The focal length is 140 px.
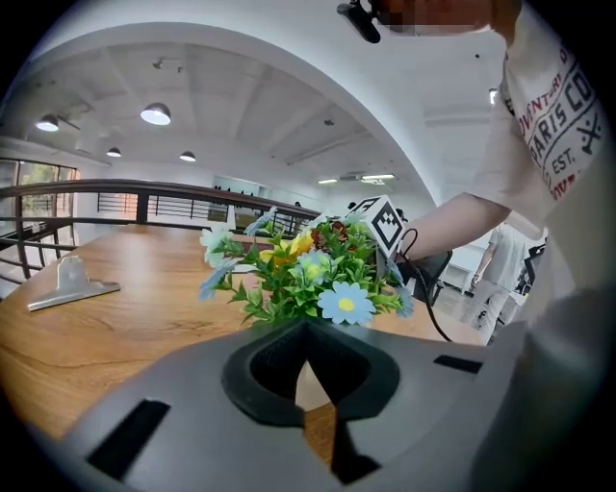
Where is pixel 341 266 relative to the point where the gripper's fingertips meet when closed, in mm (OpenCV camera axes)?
(24, -36, 12)

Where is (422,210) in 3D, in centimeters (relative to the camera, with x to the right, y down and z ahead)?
(379.8, -115.8, 387.5)

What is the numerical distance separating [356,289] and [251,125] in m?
5.34

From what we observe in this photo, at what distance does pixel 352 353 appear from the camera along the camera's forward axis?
0.07m

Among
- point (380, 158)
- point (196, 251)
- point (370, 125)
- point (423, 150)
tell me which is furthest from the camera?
point (380, 158)

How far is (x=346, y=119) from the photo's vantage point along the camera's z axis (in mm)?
2671

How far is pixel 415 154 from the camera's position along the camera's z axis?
171.7 cm

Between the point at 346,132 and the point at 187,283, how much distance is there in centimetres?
442.6

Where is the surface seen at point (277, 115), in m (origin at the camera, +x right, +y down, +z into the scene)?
(-0.690, -3.428, 3.005)

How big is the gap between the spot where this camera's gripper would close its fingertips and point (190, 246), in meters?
0.50

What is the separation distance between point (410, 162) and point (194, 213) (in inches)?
262.23

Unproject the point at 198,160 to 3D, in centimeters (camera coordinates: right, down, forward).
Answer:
(-390.9, -319.6, 423.9)

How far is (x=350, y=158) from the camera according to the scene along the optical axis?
419.9 centimetres

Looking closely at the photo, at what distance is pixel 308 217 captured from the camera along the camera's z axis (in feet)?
3.59

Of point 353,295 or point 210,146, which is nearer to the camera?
point 353,295

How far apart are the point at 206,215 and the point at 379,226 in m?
6.60

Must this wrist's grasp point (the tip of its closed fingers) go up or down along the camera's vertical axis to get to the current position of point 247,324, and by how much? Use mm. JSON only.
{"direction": "down", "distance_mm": 58}

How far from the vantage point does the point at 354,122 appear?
2.68m

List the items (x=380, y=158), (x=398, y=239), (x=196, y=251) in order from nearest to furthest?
(x=398, y=239) < (x=196, y=251) < (x=380, y=158)

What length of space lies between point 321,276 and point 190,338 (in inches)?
6.94

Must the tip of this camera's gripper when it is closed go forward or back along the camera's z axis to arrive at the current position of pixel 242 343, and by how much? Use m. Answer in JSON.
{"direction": "back", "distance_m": 0.043}

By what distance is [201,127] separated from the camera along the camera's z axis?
11.087 feet

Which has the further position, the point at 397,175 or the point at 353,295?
the point at 397,175

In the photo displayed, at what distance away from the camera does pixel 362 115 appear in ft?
3.62

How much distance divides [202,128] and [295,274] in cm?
618.3

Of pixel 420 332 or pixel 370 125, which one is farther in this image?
pixel 370 125

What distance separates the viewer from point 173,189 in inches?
22.95
